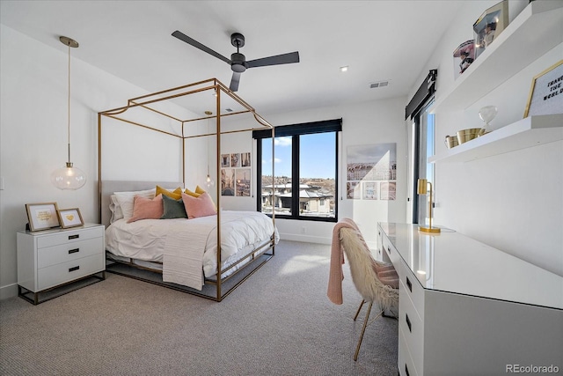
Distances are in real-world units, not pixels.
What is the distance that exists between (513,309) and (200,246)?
7.33ft

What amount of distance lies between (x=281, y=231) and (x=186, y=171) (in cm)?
243

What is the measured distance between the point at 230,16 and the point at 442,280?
8.41ft

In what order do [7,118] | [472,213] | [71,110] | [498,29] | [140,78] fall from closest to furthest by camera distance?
[498,29] < [472,213] < [7,118] < [71,110] < [140,78]

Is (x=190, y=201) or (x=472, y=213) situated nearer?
(x=472, y=213)

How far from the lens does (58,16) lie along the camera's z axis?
79.7 inches

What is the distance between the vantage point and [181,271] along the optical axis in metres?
2.25

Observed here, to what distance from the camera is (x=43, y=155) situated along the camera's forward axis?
242 centimetres

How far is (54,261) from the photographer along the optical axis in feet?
7.12

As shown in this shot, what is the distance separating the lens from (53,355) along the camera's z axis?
144 cm

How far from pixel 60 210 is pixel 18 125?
98 centimetres

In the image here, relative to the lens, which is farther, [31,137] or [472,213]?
[31,137]

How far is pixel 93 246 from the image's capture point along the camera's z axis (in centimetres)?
248

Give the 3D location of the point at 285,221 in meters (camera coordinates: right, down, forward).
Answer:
(0.09, 0.74, 4.61)

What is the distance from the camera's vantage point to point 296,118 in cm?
448

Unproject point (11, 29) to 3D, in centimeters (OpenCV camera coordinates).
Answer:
(-282, -166, 218)

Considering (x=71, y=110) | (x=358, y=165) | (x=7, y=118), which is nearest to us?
(x=7, y=118)

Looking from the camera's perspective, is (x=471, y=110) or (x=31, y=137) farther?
(x=31, y=137)

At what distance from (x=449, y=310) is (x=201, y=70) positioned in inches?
136

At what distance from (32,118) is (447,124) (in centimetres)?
445

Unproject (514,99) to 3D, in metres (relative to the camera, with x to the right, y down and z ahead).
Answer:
(1.37, -0.52, 1.22)

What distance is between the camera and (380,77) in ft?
10.1

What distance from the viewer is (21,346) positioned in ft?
4.94
